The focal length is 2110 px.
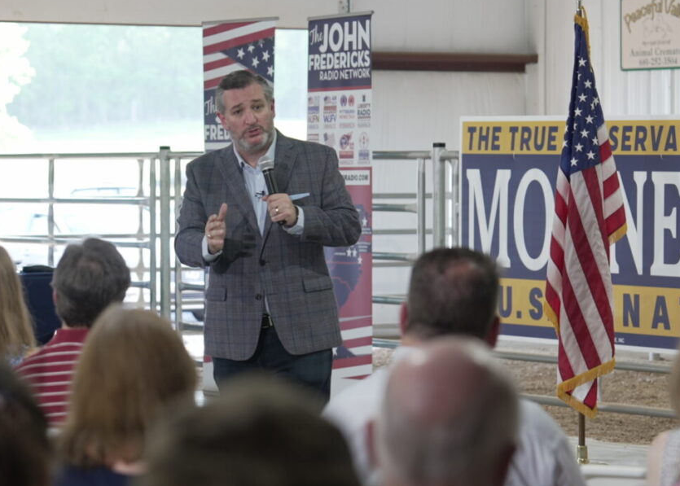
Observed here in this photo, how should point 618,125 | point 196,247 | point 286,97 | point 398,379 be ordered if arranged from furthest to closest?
point 286,97 → point 618,125 → point 196,247 → point 398,379

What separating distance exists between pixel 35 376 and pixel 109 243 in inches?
26.6

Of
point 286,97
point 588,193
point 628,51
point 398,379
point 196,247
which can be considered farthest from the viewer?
point 286,97

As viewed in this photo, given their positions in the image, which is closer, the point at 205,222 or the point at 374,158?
the point at 205,222

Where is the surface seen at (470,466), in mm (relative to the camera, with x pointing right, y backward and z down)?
(124, -2012, 213)

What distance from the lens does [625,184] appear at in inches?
421

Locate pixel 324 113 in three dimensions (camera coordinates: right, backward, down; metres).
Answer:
(-0.09, -12.43, -0.76)

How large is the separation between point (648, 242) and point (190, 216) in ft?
12.8

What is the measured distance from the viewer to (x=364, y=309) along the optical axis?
12.4 metres

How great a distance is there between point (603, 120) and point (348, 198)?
2.09 m

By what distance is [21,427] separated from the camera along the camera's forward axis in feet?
6.78

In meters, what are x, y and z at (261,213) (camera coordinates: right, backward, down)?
(-0.27, -7.18, -0.10)

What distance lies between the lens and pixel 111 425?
347cm

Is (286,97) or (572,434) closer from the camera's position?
(572,434)

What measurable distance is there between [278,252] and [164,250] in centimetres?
721

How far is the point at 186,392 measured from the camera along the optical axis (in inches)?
138

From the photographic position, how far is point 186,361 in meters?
3.59

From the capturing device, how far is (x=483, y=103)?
75.4 ft

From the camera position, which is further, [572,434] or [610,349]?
[572,434]

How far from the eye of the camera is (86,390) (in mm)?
3527

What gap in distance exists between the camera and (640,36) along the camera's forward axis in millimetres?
20089

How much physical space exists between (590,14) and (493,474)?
771 inches

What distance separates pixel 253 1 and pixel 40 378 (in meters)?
16.2
